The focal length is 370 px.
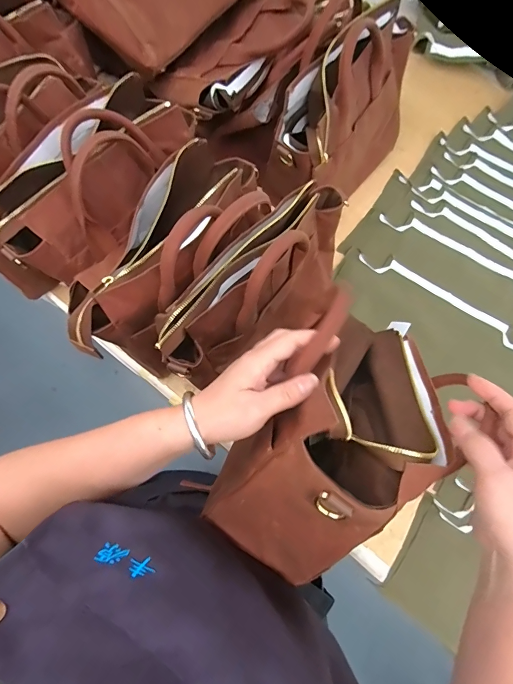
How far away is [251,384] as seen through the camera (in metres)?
0.29

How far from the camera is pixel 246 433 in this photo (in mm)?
286

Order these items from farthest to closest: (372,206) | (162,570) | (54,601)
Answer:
(372,206), (162,570), (54,601)

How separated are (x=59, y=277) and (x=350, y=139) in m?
0.43

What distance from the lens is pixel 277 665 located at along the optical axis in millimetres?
217

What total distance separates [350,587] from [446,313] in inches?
17.81

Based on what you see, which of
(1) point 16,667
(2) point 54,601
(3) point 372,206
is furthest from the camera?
(3) point 372,206

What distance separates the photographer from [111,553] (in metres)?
0.23

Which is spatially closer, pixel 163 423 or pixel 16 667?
pixel 16 667

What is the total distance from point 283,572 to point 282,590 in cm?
8.2

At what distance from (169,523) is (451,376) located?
302 millimetres

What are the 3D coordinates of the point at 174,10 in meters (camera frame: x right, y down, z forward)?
(-0.114, -0.458, 0.542)

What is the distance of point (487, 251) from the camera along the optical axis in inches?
25.65

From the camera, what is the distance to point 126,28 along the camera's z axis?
530 mm

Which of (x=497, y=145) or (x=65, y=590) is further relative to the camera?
(x=497, y=145)

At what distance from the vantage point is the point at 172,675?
0.18 metres

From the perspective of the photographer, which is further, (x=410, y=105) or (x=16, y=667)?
(x=410, y=105)

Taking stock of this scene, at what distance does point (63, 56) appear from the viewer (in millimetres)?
540

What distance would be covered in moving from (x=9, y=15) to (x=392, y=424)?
694mm

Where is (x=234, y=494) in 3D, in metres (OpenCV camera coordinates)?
(-0.020, 0.138, 0.330)

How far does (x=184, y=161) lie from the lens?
1.466 feet

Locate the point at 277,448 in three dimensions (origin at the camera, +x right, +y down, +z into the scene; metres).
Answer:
(0.017, 0.088, 0.302)

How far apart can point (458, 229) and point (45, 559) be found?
28.64 inches
